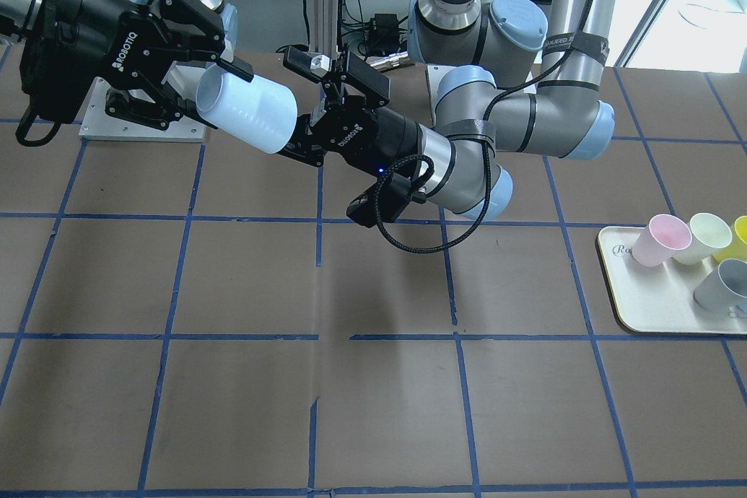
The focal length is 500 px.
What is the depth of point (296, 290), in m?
0.90
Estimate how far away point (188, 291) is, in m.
0.89
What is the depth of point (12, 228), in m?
0.93
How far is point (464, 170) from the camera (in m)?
0.58
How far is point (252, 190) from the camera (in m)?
0.99
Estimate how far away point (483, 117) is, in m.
0.62
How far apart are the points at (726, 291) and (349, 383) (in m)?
0.66
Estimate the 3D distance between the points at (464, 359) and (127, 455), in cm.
54.6
